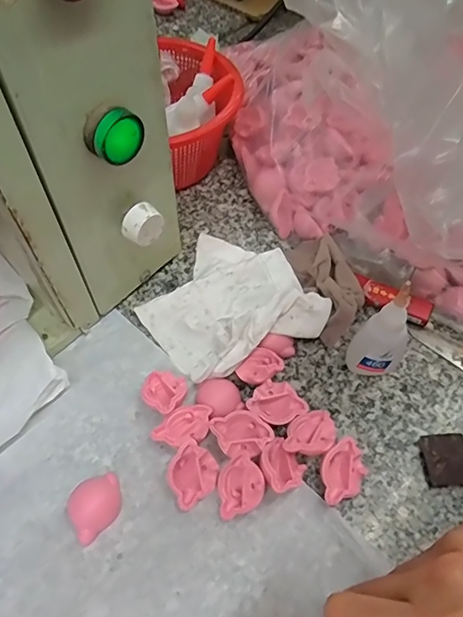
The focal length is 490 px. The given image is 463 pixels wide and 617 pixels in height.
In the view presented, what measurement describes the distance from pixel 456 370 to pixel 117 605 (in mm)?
256

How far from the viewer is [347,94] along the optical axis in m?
0.354

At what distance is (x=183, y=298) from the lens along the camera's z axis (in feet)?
1.155

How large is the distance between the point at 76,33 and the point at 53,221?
0.314ft

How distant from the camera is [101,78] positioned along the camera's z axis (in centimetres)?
23.1

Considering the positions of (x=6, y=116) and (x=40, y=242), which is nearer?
(x=6, y=116)

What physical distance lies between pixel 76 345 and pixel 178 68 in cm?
26.8

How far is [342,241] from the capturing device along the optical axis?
38.1cm

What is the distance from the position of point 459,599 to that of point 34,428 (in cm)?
24.9

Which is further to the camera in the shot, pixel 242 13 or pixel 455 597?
pixel 242 13

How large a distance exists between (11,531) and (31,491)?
23 mm

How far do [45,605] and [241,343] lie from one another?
17.7cm

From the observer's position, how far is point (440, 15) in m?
0.265

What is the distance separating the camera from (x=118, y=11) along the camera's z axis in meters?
0.215

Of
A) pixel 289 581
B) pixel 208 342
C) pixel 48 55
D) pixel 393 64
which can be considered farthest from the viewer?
pixel 208 342

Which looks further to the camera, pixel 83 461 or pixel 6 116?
pixel 83 461

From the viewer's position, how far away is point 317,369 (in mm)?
336

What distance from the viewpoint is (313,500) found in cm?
28.8

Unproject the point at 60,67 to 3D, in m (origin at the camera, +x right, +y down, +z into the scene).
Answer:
(-0.075, -0.106, 0.213)

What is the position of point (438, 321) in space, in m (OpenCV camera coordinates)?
(0.152, 0.010, 0.356)

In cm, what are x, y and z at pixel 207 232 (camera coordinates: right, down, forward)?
(-2.0, -6.3, 40.3)

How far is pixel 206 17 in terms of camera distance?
593mm

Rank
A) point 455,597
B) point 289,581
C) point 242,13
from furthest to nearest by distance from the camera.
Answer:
point 242,13 > point 289,581 > point 455,597
